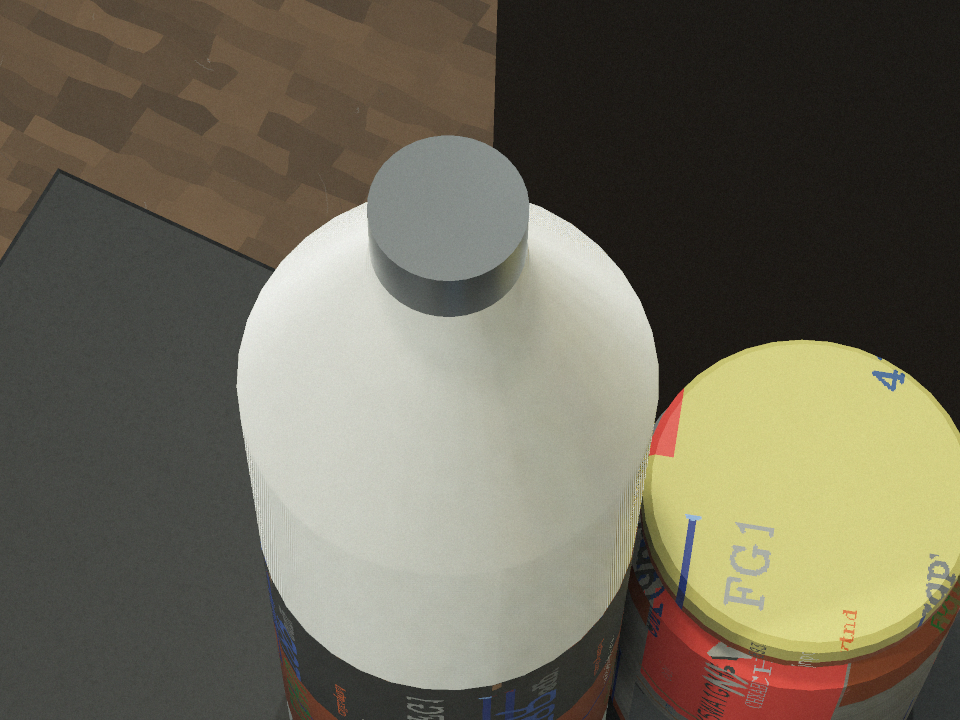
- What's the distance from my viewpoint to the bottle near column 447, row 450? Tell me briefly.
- It's 589 millimetres away.
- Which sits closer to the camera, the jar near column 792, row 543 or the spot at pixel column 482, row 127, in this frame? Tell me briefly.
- The jar near column 792, row 543, it seems.
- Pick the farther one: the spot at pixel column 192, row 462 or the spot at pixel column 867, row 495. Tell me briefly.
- I'd go with the spot at pixel column 192, row 462.
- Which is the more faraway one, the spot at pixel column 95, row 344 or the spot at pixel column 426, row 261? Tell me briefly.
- The spot at pixel column 95, row 344, it's more distant.
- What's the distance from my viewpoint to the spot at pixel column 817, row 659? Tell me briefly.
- 714 millimetres or so.
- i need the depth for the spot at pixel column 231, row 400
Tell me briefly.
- Approximately 877 millimetres.
